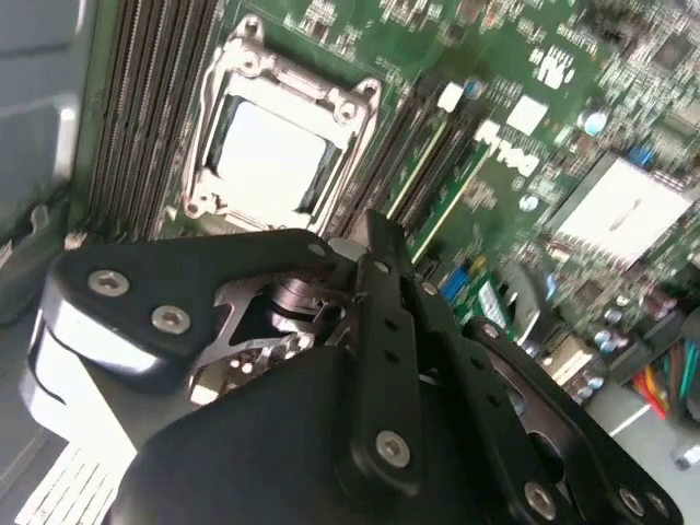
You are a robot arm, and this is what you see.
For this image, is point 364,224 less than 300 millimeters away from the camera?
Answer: Yes.
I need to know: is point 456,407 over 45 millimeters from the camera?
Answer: Yes.
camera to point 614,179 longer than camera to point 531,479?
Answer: Yes.
